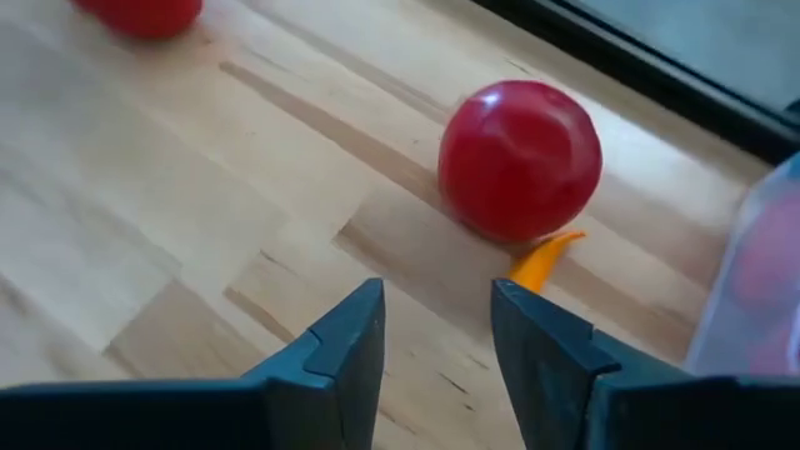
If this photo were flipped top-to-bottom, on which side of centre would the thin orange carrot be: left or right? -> right
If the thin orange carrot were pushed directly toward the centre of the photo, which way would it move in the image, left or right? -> left
